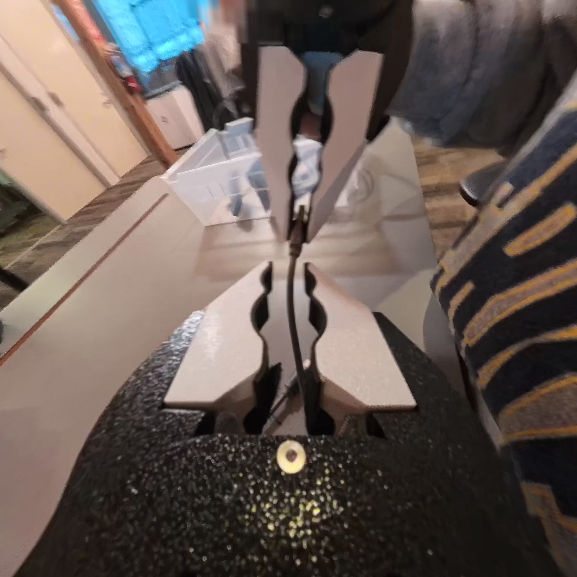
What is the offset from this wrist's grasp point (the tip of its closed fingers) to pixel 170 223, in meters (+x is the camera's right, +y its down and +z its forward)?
(-0.253, -0.124, 0.365)

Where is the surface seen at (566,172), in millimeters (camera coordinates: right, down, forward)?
(116, -49, 101)

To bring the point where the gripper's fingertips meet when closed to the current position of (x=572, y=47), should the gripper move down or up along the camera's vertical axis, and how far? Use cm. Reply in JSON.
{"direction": "up", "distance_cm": 15.9}

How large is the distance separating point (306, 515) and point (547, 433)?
97 millimetres

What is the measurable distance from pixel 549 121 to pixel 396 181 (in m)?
0.256

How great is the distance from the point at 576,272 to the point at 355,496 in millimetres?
110

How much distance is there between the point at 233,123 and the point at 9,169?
4.088 m

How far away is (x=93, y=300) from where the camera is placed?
1.320ft

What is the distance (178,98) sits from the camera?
11.938ft

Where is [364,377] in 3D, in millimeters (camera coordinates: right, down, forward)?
(22, 26, 70)

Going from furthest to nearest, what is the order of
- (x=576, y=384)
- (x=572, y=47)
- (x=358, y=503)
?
(x=572, y=47) → (x=576, y=384) → (x=358, y=503)

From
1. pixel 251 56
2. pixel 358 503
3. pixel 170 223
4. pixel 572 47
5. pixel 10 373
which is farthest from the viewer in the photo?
pixel 170 223

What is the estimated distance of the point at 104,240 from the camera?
0.561 metres

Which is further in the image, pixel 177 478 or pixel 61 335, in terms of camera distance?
pixel 61 335

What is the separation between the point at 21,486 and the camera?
8.76 inches

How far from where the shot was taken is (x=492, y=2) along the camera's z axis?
0.179 m

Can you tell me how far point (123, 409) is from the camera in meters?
0.062

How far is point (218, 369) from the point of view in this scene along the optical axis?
2.83 inches

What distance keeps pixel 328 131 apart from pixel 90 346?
1.256 ft

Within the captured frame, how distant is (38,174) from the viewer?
308.0 centimetres

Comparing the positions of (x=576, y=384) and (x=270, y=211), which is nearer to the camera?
(x=576, y=384)

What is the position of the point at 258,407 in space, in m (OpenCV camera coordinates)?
(-0.026, 0.102, 0.207)

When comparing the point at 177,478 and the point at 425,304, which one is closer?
the point at 177,478

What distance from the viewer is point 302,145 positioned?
313 mm

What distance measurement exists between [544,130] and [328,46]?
0.404 ft

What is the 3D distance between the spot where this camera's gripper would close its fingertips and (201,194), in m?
0.310

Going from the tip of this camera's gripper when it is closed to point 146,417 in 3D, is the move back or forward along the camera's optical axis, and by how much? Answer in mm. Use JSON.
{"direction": "back", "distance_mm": 92}
